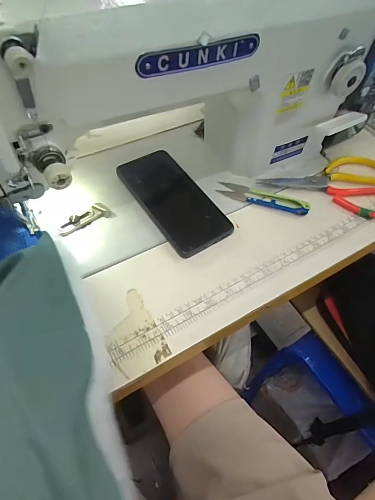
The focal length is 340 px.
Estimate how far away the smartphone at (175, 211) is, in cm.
41.7
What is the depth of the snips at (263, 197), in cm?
44.0
